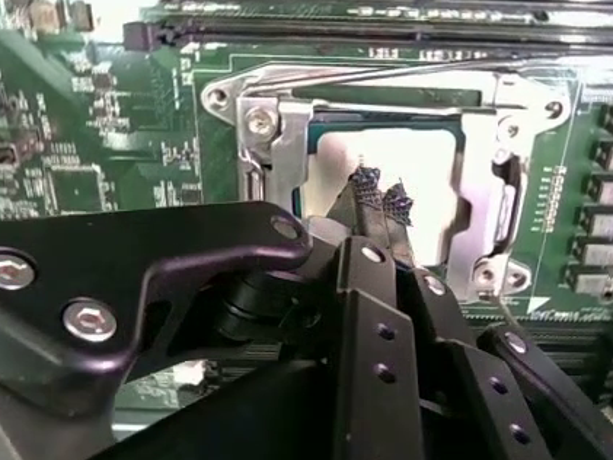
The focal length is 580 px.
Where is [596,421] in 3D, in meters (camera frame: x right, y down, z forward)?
(0.052, 0.035, 0.101)

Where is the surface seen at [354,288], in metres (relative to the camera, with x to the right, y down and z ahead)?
(0.008, 0.010, 0.100)

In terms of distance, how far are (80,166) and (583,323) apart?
0.559 ft

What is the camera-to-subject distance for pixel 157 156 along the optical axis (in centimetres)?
17.3

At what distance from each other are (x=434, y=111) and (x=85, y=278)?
0.361ft

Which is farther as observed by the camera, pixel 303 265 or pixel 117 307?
pixel 303 265

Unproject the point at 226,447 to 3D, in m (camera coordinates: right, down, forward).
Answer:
(-0.009, 0.026, 0.068)

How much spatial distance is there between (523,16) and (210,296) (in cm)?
10.8

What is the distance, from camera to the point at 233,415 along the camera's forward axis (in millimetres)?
73

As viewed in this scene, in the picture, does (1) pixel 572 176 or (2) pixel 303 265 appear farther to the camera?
(1) pixel 572 176

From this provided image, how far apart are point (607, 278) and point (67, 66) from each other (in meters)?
0.17

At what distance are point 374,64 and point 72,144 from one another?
9.1cm

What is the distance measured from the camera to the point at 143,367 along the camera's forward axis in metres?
0.09

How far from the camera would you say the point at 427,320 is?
4.31 inches

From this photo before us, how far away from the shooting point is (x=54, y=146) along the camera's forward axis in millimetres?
173

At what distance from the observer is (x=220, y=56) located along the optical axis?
0.522 feet

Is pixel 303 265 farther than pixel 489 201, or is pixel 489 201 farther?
pixel 489 201

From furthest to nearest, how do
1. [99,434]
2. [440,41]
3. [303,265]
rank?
1. [440,41]
2. [303,265]
3. [99,434]

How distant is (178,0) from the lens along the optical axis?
14.8 centimetres

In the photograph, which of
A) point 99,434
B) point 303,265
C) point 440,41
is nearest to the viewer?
point 99,434

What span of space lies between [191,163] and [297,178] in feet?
0.11

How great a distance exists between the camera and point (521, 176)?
0.17 meters

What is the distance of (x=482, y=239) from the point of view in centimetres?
16.7
